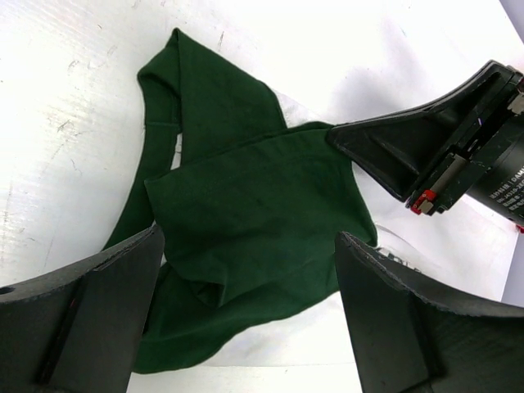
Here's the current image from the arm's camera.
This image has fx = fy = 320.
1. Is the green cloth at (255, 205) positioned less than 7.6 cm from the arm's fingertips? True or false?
False.
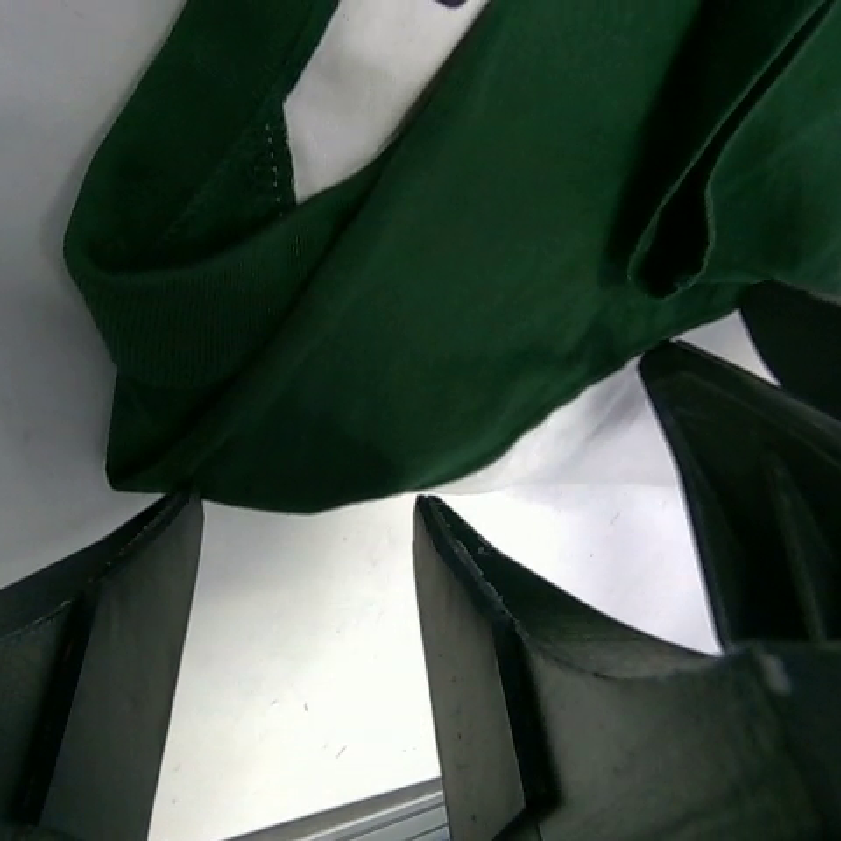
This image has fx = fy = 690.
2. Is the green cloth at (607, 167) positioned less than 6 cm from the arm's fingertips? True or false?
False.
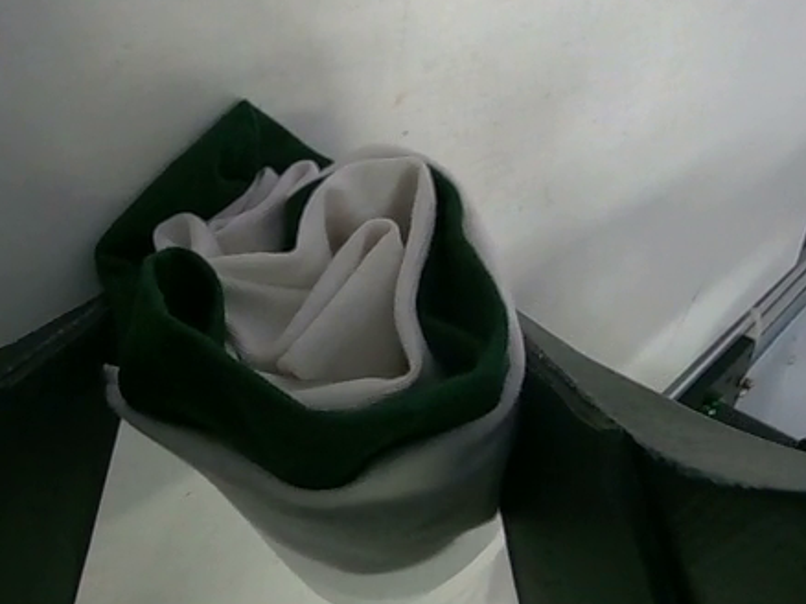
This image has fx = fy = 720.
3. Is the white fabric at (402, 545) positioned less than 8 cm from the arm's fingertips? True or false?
True.
